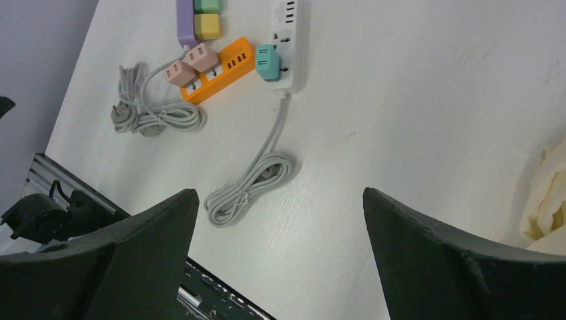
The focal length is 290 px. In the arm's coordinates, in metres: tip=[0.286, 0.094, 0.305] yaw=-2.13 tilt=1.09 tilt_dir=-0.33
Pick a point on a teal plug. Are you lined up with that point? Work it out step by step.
Teal plug: pixel (267, 59)
Spot straight below the gripper: (361, 201)
Error right in the image ≈ -0.111 m
Error up in the image ≈ 0.203 m
Image right, in the arm's axes = (cos(yaw), sin(yaw)) = (cos(-2.13), sin(-2.13)) = (-0.531, -0.848)
Image up, in the arm's axes = (-sin(yaw), cos(yaw)) = (0.848, -0.531)
Move = error right × image right + error up × image up = -0.111 × (-0.531, -0.848) + 0.203 × (0.848, -0.531) = (0.231, -0.014) m
Target = tip + move = (0.286, 0.094) + (0.231, -0.014) = (0.517, 0.080) m
Distance to move = √(0.231² + (-0.014)²) = 0.231 m
Lined up (within 0.02 m)? 0.231 ≥ 0.02, so no
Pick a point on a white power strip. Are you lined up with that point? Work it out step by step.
White power strip: pixel (286, 23)
Spot straight below the gripper: (361, 201)
Error right in the image ≈ -0.100 m
Error up in the image ≈ 0.286 m
Image right, in the arm's axes = (cos(yaw), sin(yaw)) = (cos(-2.13), sin(-2.13)) = (-0.531, -0.848)
Image up, in the arm's axes = (-sin(yaw), cos(yaw)) = (0.848, -0.531)
Move = error right × image right + error up × image up = -0.100 × (-0.531, -0.848) + 0.286 × (0.848, -0.531) = (0.296, -0.067) m
Target = tip + move = (0.286, 0.094) + (0.296, -0.067) = (0.582, 0.027) m
Distance to move = √(0.296² + (-0.067)²) = 0.303 m
Lined up (within 0.02 m)? 0.303 ≥ 0.02, so no
